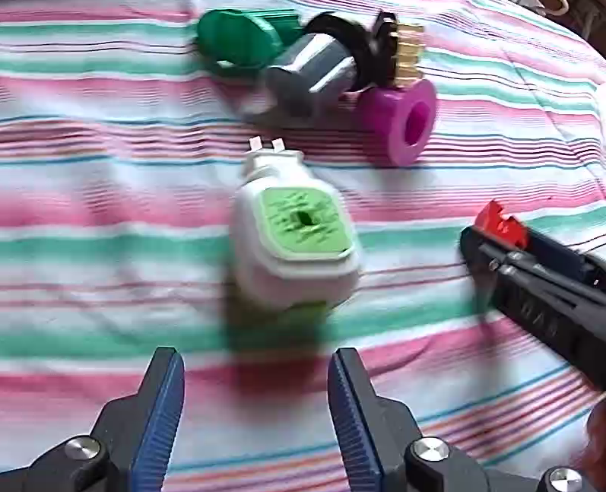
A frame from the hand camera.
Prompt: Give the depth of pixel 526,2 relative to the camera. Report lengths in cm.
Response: Around 90.3 centimetres.

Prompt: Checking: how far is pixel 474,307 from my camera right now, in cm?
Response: Somewhere near 24.0 centimetres.

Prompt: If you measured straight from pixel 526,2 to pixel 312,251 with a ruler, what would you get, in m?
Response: Somewhere around 1.064 metres.

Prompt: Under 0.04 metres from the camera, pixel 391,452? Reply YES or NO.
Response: NO

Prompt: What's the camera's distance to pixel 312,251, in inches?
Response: 7.0 inches, roughly.

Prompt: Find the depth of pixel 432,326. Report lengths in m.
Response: 0.225 metres, roughly.

